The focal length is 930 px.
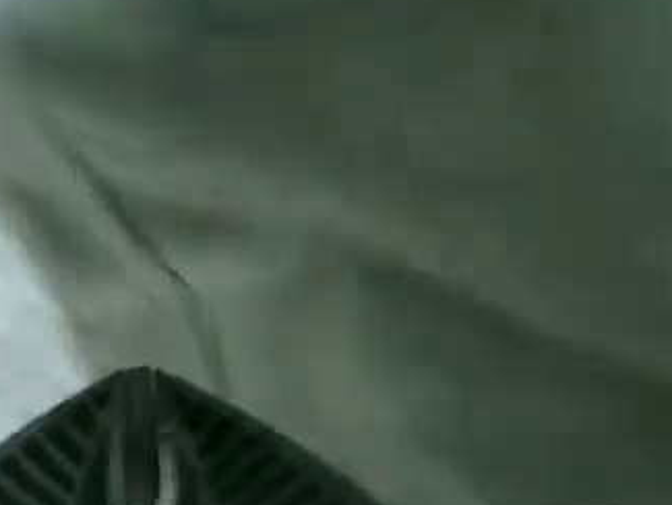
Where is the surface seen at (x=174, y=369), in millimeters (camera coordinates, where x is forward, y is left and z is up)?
(200, 35, -25)

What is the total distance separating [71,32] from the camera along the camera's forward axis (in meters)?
0.18

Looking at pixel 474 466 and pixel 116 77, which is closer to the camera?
pixel 116 77

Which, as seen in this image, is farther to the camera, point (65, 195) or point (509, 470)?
point (509, 470)

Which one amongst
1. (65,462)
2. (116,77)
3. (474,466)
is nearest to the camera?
(65,462)

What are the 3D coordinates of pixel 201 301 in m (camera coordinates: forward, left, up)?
(0.197, 0.028, -0.010)

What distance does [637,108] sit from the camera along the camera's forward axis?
0.19 meters

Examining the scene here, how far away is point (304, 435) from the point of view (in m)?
0.20

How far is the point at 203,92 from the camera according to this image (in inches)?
7.36

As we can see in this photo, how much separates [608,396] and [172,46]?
0.383ft

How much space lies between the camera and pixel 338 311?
0.20 meters

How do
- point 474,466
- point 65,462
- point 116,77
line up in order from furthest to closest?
point 474,466
point 116,77
point 65,462

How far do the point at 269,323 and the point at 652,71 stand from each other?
3.56 inches

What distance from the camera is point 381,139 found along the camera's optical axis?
19.2 cm

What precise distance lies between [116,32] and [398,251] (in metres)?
0.07

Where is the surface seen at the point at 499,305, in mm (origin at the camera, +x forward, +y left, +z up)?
(201, -33, -11)

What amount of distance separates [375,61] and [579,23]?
0.04 metres

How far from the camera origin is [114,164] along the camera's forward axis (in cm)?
18.9

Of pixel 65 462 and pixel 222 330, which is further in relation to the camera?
pixel 222 330

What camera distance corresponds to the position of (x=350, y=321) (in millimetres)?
199

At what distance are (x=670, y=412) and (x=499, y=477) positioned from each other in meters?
0.04

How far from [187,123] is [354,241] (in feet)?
0.14

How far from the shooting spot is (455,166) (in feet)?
0.64
